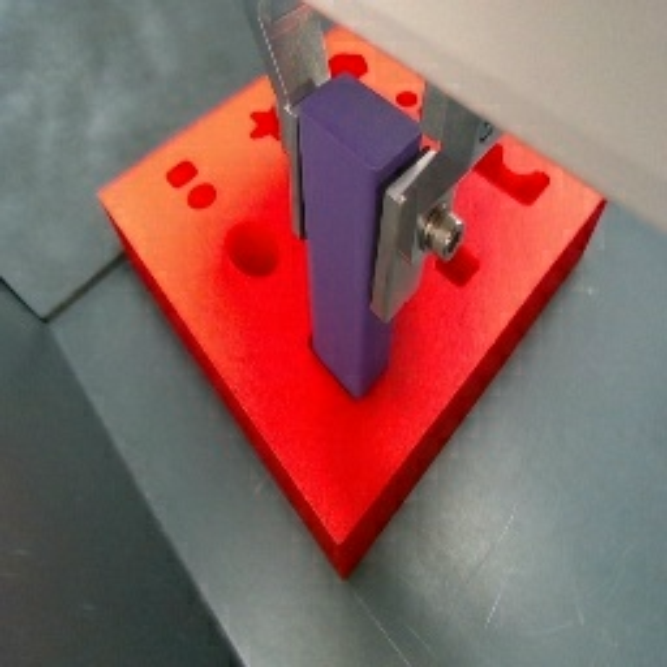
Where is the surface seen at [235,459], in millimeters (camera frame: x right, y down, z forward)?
(-50, 52, 229)

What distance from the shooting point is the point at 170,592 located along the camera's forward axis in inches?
7.15

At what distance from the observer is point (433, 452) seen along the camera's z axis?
0.209m

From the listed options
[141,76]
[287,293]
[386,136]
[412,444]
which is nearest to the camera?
[386,136]

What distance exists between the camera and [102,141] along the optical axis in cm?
29.4

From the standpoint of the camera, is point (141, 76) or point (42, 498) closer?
point (42, 498)

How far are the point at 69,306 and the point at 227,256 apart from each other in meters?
0.141

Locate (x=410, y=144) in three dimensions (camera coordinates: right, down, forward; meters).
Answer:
(0.023, -0.039, 0.111)

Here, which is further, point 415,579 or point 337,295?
point 415,579

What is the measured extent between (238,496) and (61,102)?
0.239 meters

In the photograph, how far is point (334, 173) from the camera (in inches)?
4.73

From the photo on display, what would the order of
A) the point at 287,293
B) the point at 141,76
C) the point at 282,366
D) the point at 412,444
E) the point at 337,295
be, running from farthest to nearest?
the point at 141,76 → the point at 287,293 → the point at 282,366 → the point at 412,444 → the point at 337,295

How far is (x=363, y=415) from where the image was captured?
0.181m

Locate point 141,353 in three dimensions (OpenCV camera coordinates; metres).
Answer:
(-0.120, 0.008, 0.265)

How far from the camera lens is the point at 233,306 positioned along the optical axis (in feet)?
0.701

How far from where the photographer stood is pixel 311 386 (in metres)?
0.189

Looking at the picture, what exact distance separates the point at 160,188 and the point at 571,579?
0.282m

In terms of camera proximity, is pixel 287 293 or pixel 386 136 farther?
pixel 287 293

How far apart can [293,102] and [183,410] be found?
168 mm

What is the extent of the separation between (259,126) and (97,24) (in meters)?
0.129

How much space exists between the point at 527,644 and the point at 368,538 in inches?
3.06

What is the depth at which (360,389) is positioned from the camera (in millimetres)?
176

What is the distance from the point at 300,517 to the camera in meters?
0.208
